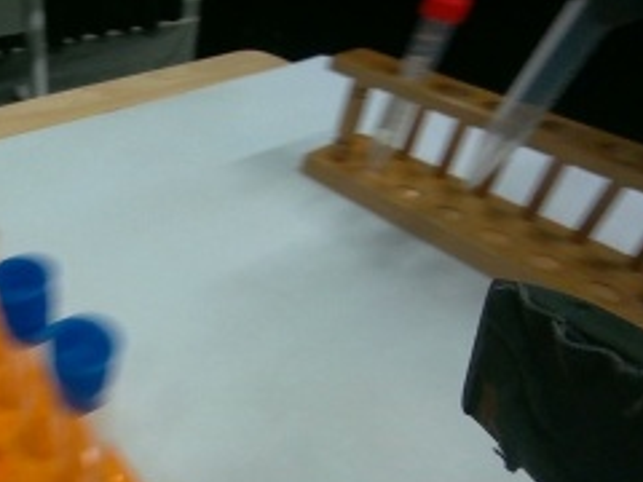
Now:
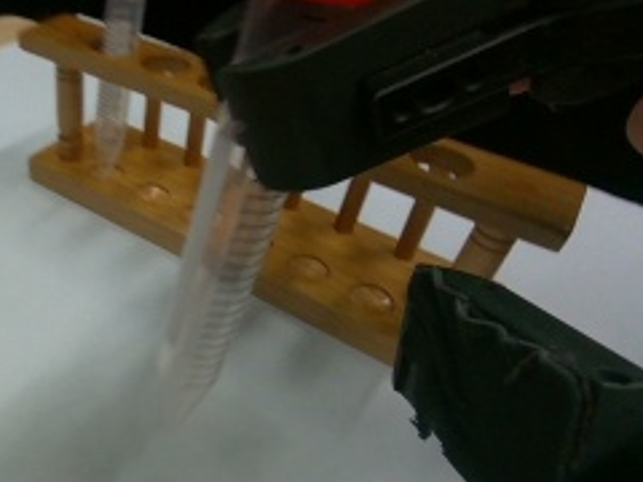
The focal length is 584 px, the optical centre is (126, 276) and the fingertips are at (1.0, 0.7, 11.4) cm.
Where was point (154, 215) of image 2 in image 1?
[410, 208]
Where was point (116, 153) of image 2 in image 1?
[383, 158]
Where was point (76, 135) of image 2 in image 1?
[349, 141]
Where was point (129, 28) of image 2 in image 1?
[425, 61]
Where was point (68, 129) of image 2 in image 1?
[345, 135]
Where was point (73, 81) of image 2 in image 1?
[359, 97]
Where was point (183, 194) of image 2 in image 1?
[435, 196]
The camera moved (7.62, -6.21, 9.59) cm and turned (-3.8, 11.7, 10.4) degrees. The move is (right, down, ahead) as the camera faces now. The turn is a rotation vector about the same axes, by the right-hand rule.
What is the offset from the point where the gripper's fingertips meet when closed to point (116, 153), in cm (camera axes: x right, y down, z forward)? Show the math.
Same point in image 1: (383, 158)
Lens distortion: small
Without the rotation = (383, 158) rotated by (3.8, -11.7, -10.4) degrees = (227, 93)
Parallax in x = 227 - 116 = 111 px
Pixels from centre = 227 - 126 = 101 px
Depth = (focal length * move right - pixels from centre * move ahead) / parallax = (584 * 7.62 - 101 * 9.59) / 111 = (4450.08 - 968.59) / 111 = 3481.49 / 111 = 31.4 cm
Right of the camera = (x - centre x) * depth / focal length = (116 - 126) * 31.4 / 584 = -0.5 cm
Down from the camera = (y - centre y) * depth / focal length = (153 - 276) * 31.4 / 584 = -6.6 cm
Offset = (right, down, depth) - fingertips = (-0.5, -6.6, 31.4) - (1.0, 0.7, 11.4) = (-1.5, -7.3, 20.0) cm
Between the fingers? no
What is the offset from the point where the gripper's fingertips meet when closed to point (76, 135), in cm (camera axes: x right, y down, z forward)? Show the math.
Same point in image 1: (349, 141)
Lens distortion: small
Without the rotation = (349, 141) rotated by (3.8, -11.7, -10.4) degrees = (194, 81)
Parallax in x = 194 - 76 = 118 px
Pixels from centre = 194 - 126 = 68 px
Depth = (focal length * move right - pixels from centre * move ahead) / parallax = (584 * 7.62 - 68 * 9.59) / 118 = (4450.08 - 652.12) / 118 = 3797.96 / 118 = 32.2 cm
Right of the camera = (x - centre x) * depth / focal length = (76 - 126) * 32.2 / 584 = -2.8 cm
Down from the camera = (y - centre y) * depth / focal length = (135 - 276) * 32.2 / 584 = -7.8 cm
Offset = (right, down, depth) - fingertips = (-2.8, -7.8, 32.2) - (1.0, 0.7, 11.4) = (-3.8, -8.5, 20.8) cm
Between the fingers? no
